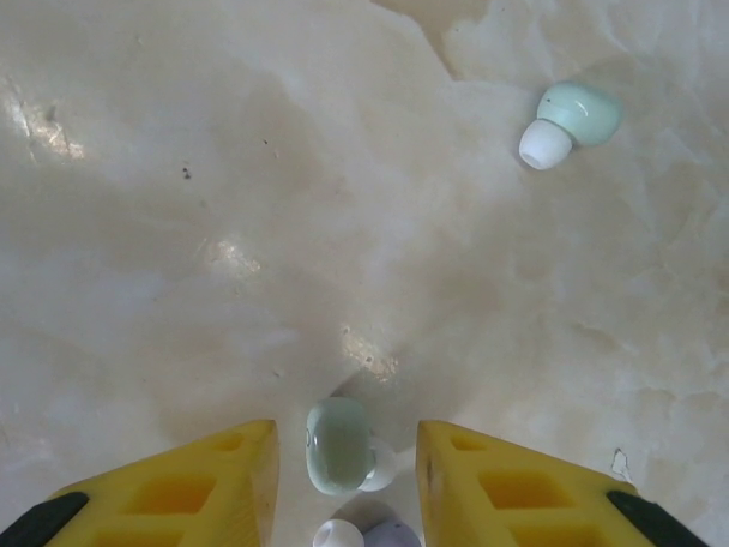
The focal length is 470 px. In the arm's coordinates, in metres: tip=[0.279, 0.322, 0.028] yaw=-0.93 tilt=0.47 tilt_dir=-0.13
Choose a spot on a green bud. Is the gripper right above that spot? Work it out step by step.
Green bud: at (339, 444)
Where the gripper would land: (330, 419)
Error right in the image ≈ 0.001 m
Error up in the image ≈ -0.005 m
Image right, in the arm's axes = (cos(yaw), sin(yaw)) = (cos(-0.93), sin(-0.93)) = (0.598, -0.802)
Image up, in the arm's axes = (-sin(yaw), cos(yaw)) = (0.802, 0.598)
Move = error right · image right + error up · image up = 0.001 · (0.598, -0.802) + (-0.005) · (0.802, 0.598) = (-0.003, -0.004) m
New position = tip + move = (0.279, 0.322) + (-0.003, -0.004) = (0.276, 0.318) m
Distance to move = √((-0.003)² + (-0.004)²) = 0.005 m
Lined up (within 0.02 m)? 0.005 < 0.02, so yes
